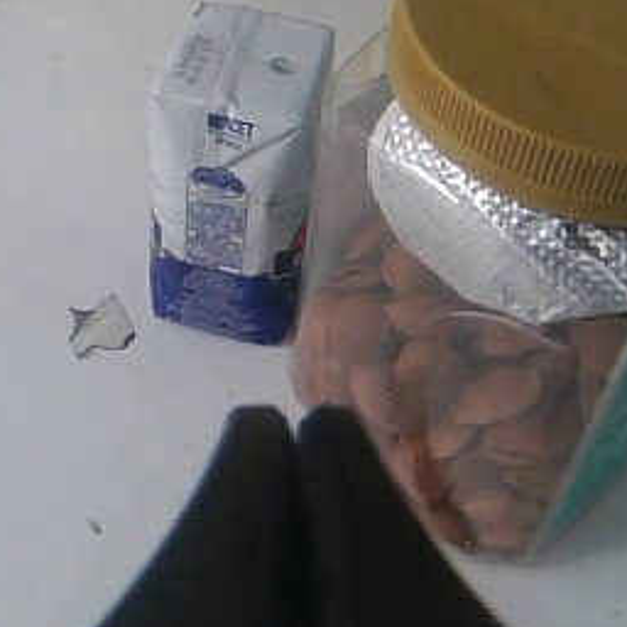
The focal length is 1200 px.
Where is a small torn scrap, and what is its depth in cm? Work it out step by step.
Pixel: (91, 329)
Edge pixels: (70, 340), (129, 316)
Apparent size = √((129 − 70)² + (340 − 316)²) = 64 px
Physical size ≈ 2.0 cm
Distance = focal length × physical size / apparent size = 1200 × 2.0 / 64 = 37.5 cm
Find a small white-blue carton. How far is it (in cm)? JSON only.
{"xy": [236, 165], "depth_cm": 32.7}
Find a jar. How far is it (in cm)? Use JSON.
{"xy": [576, 204], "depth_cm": 24.4}
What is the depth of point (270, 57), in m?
0.331
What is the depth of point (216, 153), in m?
0.325
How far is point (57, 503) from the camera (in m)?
0.340
